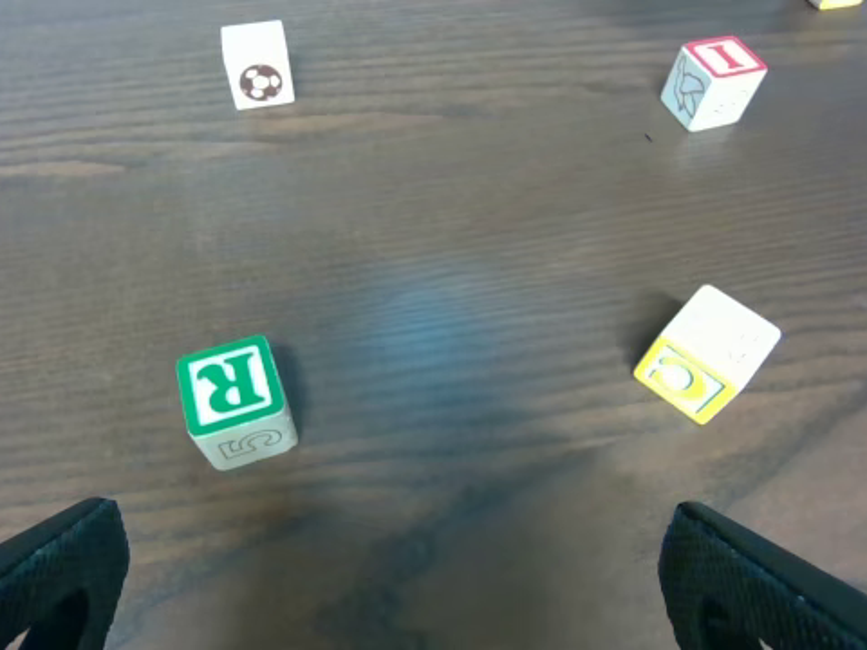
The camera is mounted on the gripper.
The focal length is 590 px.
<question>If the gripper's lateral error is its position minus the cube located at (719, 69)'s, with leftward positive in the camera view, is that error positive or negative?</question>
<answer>positive</answer>
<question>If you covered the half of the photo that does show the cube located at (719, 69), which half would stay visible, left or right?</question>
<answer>left</answer>
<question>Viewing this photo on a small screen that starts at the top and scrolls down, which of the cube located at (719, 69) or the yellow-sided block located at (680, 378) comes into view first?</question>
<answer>the cube</answer>
